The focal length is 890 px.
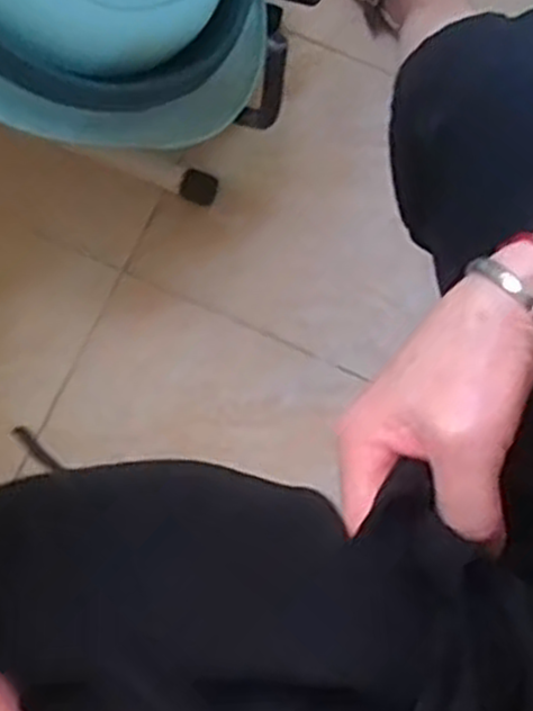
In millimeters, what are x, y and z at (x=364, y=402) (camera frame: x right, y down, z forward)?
(37, 16, 340)

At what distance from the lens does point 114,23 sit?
58.0 centimetres

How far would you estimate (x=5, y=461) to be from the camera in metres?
0.796

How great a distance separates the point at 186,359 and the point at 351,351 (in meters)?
0.151

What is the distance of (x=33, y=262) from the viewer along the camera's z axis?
2.694ft

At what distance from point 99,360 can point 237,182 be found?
0.694 feet

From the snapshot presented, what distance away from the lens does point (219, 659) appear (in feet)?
1.061

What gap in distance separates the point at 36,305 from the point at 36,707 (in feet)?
1.639

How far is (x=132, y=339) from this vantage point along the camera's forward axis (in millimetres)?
821

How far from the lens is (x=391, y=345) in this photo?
0.821 meters

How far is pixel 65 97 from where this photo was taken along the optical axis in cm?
57.2

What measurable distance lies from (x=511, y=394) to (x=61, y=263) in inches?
22.81

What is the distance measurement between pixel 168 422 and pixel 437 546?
1.698 ft

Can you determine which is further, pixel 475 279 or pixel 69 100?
pixel 69 100

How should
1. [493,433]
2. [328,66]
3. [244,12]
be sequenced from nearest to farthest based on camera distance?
[493,433] → [244,12] → [328,66]

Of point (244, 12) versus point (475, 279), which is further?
point (244, 12)

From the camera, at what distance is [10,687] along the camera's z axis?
38.6 centimetres

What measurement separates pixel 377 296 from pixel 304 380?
0.102m

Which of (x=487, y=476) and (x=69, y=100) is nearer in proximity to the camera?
(x=487, y=476)

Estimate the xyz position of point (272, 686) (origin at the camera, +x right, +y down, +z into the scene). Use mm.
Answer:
(2, 108, 315)

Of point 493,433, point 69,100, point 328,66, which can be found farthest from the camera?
point 328,66

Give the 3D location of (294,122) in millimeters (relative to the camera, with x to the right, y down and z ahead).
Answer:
(27, -232, 865)

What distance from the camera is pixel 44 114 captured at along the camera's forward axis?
1.886ft
